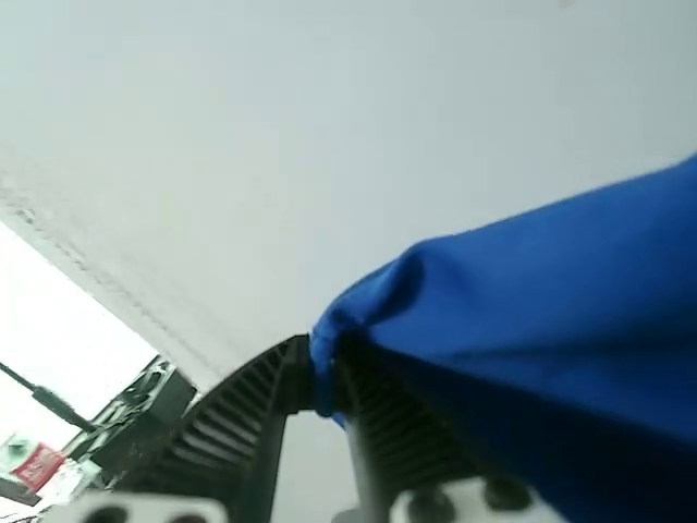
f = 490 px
[INFO] the spot at (81, 401) depth estimate: 125.3 cm
[INFO] the spot at (102, 341) to the spot at (242, 281) depth separation: 52.7 cm
[INFO] closest to lens, the spot at (462, 19) or the spot at (207, 264): The spot at (462, 19)
[INFO] sensor-to-spot at (357, 17) distance: 50.4 cm
[INFO] estimated 3D distance, the spot at (357, 17) to the spot at (242, 281): 36.2 cm
[INFO] depth reading for the spot at (291, 20): 51.9 cm
